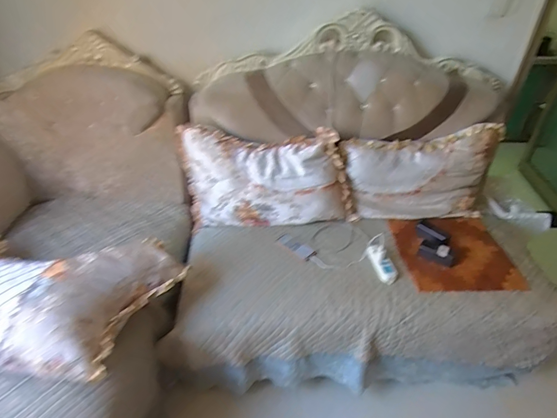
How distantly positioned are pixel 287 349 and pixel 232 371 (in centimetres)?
21.2

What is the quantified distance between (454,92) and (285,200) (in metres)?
0.834

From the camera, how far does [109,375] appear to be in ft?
3.350

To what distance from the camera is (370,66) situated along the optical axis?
1.434 metres

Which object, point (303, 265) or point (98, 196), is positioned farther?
point (98, 196)

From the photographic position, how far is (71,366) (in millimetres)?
899

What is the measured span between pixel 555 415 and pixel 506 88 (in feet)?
4.460

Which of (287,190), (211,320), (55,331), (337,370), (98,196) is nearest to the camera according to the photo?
(55,331)

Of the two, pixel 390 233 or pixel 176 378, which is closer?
pixel 176 378

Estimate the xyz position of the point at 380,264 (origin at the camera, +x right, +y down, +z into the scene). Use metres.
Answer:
(0.375, 0.204, 1.330)

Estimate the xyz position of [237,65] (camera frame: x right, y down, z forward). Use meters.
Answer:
(-0.178, -0.632, 1.599)

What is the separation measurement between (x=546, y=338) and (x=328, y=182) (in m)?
0.940

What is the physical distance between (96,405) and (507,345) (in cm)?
131.9

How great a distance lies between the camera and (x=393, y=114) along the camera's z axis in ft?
4.938

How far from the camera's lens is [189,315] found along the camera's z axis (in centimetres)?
123.2

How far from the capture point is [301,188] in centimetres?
147.2

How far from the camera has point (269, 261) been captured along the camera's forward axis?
1363mm

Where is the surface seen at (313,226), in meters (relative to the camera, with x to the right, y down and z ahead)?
(0.150, 0.074, 1.526)

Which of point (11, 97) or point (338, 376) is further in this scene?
point (11, 97)

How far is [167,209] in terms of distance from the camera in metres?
1.684

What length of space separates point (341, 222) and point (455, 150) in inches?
22.05

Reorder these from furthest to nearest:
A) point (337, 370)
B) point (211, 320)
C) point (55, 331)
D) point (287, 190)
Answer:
point (287, 190), point (337, 370), point (211, 320), point (55, 331)

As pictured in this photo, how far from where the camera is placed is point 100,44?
63.77 inches
